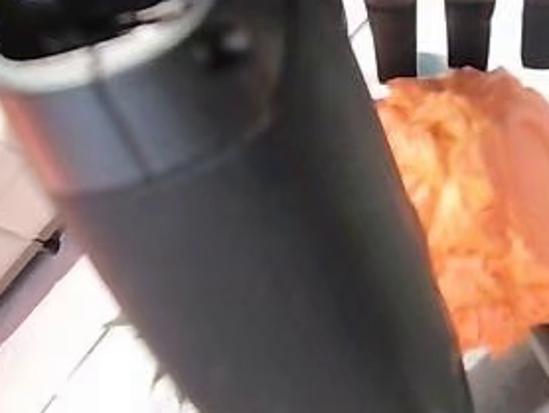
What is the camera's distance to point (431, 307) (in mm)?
67

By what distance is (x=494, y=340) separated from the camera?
112 millimetres

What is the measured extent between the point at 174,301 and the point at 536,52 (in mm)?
107

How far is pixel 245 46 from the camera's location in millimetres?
44

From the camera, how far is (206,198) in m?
0.046

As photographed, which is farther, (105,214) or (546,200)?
(546,200)

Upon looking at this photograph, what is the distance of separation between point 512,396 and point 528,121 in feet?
0.365

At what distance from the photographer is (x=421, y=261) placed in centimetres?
6.7

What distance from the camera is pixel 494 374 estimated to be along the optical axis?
0.191m

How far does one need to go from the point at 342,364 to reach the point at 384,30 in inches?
3.55

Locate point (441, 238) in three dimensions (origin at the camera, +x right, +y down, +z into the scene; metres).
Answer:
(0.031, 0.006, 0.110)

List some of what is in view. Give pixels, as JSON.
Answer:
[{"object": "orange fruit", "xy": [494, 200]}]

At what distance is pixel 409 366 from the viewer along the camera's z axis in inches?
2.46

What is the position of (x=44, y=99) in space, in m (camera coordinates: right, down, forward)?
(-0.015, -0.008, 0.045)

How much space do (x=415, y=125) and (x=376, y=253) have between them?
0.199 feet

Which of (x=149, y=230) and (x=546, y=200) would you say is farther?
(x=546, y=200)

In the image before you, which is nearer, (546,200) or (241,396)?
(241,396)

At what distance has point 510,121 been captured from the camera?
0.108 metres
